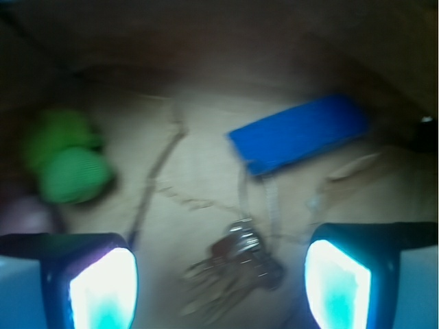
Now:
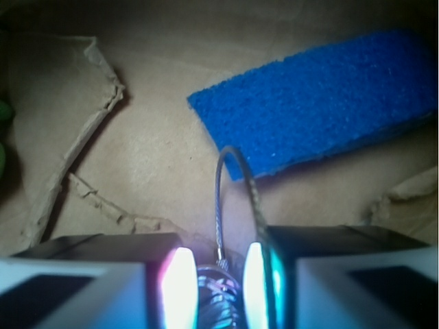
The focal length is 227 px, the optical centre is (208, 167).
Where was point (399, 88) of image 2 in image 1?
[329, 126]
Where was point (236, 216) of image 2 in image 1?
[253, 195]
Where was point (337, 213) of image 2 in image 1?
[306, 190]
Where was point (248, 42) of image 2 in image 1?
[253, 99]
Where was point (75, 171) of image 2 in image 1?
[154, 177]
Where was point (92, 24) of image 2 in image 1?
[154, 84]
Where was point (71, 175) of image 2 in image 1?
[153, 179]
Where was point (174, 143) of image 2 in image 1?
[214, 157]
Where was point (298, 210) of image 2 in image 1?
[286, 189]
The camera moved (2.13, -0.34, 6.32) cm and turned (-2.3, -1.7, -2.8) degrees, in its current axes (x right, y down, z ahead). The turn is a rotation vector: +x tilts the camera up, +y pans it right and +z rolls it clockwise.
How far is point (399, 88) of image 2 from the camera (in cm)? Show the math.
Match in image 1: (329, 126)
Lens distortion: too large to triangulate
Depth by eye ≈ 5.2 cm
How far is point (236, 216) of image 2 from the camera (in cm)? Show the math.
Match in image 1: (253, 195)
Lens distortion: small
Corrected for the turn = (253, 195) rotated by (2.3, 1.7, 2.8) degrees = (259, 188)
Disparity in y = 188 − 216 = -28 px
Pixels from centre = 188 − 167 = 21 px
Depth = (focal length × move down − pixels from centre × move ahead) / disparity = (227 × (-0.34) − 21 × 6.32) / (-28) = (-77.18 − 132.72) / (-28) = -209.9 / (-28) = 7.5 cm
